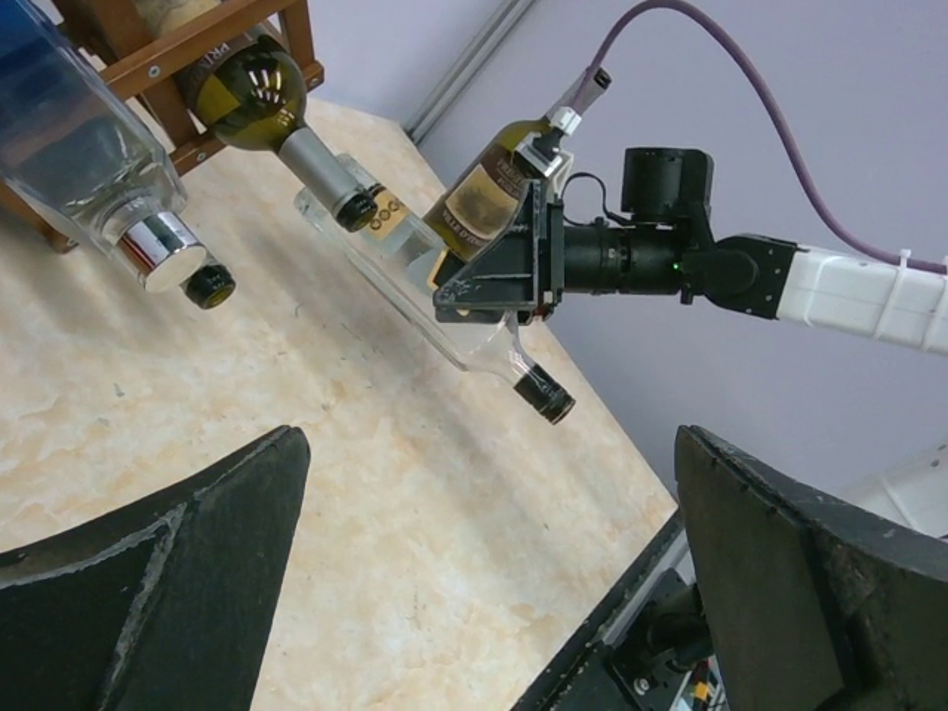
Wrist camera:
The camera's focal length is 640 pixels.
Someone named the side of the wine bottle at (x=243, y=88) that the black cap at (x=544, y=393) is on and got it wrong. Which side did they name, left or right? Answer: left
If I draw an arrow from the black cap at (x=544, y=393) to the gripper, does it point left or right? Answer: left
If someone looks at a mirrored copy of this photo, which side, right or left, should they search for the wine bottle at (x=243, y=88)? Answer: right
